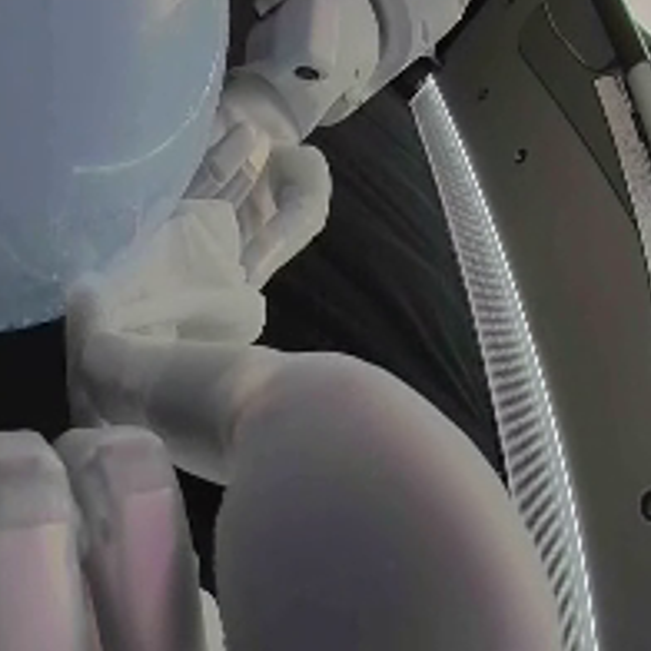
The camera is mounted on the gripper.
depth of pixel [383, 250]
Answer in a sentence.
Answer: It's about 1.60 m away.
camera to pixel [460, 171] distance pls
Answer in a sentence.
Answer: Pixel [460, 171] sits about 2.28 m away.
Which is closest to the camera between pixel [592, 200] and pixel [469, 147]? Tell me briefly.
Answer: Pixel [592, 200], by the look of it.
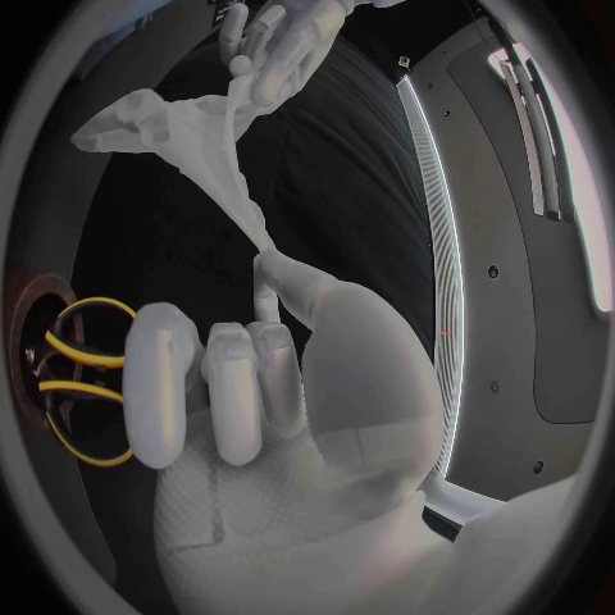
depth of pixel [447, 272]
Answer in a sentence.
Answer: It's about 1.08 m away.
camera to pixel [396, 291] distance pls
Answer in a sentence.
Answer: Pixel [396, 291] sits about 0.92 m away.
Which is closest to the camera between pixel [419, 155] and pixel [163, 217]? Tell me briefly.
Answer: Pixel [163, 217], by the look of it.
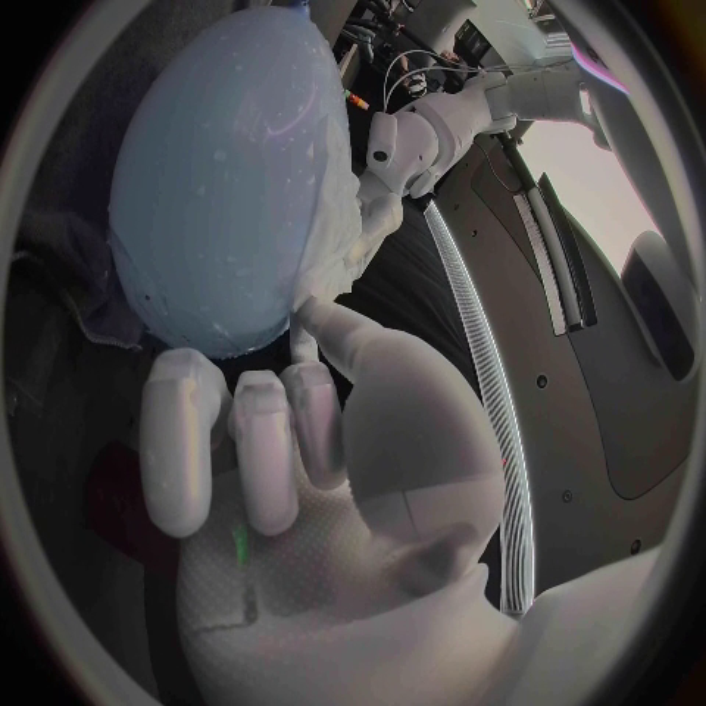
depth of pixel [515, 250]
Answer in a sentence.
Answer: It's about 1.22 m away.
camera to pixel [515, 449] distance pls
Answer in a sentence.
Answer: Pixel [515, 449] sits about 1.03 m away.
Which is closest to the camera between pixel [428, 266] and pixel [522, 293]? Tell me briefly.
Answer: Pixel [522, 293], by the look of it.
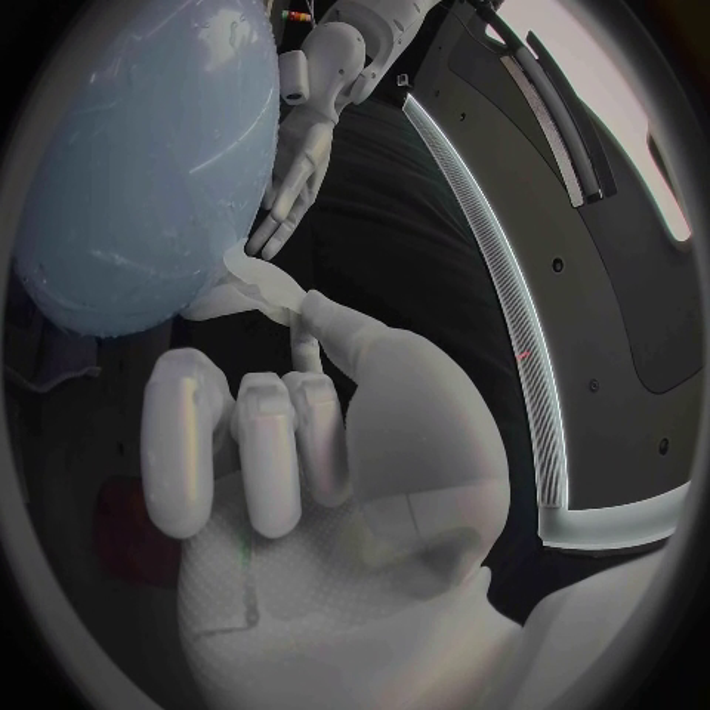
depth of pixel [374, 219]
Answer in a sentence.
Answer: It's about 0.91 m away.
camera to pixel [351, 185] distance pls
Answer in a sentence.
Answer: Pixel [351, 185] sits about 0.91 m away.
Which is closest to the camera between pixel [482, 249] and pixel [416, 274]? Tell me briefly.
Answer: Pixel [416, 274], by the look of it.
